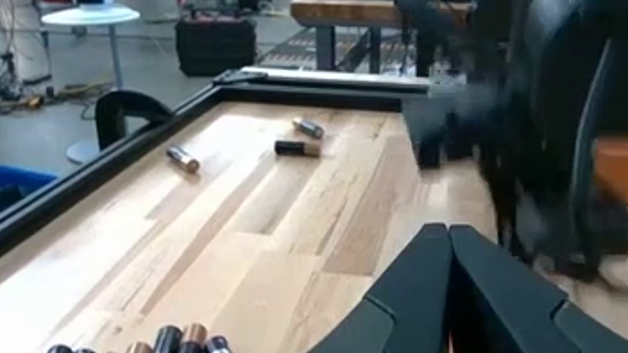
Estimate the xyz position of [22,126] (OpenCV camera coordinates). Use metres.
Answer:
(-1.594, -0.283, 3.457)

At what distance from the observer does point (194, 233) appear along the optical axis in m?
0.489

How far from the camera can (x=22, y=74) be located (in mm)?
3827

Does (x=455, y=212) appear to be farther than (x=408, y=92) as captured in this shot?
No

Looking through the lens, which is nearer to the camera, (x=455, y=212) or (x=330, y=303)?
(x=330, y=303)

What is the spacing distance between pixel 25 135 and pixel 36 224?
308.8 cm

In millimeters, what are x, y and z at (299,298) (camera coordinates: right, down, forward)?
(-8, 82, 402)

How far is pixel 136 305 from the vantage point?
15.96 inches

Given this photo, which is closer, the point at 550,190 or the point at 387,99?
the point at 550,190

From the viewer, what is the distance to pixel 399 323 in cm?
6.7

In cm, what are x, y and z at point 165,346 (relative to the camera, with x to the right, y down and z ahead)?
(-8.3, 9.7, 35.2)

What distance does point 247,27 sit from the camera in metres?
3.581

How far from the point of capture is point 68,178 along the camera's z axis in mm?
561

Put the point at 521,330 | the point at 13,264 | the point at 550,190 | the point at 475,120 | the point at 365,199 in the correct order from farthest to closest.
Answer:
the point at 365,199 > the point at 13,264 > the point at 475,120 > the point at 550,190 > the point at 521,330

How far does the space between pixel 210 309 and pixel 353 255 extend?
11.3cm

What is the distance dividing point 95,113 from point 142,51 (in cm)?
390.1

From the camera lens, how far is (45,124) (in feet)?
11.294

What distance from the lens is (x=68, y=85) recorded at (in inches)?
147.30

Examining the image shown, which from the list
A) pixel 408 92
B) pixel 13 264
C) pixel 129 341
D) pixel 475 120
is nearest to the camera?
pixel 475 120

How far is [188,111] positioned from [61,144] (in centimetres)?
267.8

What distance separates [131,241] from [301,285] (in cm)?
15.1

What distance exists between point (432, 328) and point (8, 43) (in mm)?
4292

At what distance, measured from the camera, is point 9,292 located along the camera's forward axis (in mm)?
427
